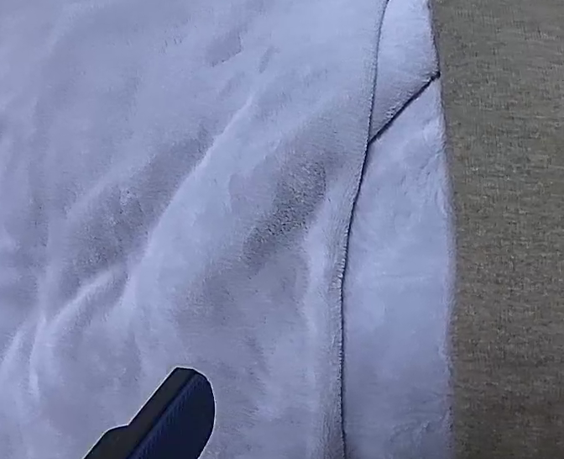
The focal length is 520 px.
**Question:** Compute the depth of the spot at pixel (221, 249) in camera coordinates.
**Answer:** Roughly 277 mm.

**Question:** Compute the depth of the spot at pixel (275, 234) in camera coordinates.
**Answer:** Roughly 271 mm.

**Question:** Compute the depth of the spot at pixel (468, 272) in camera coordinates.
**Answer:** Roughly 211 mm.

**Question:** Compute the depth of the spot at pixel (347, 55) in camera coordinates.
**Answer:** Roughly 276 mm.

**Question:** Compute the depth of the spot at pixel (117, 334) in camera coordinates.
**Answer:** Roughly 280 mm.

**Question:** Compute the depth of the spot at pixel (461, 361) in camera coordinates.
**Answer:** Roughly 205 mm.

